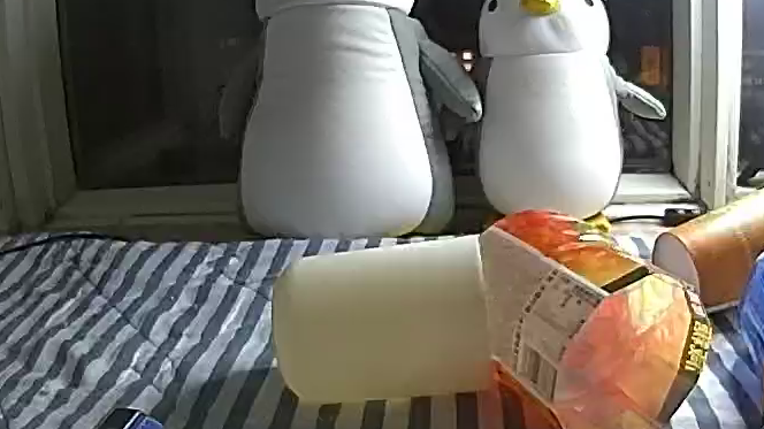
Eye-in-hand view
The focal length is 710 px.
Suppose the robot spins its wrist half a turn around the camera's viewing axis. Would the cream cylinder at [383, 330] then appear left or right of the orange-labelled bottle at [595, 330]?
Right.
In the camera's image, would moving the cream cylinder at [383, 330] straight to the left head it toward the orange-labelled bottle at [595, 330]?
No.
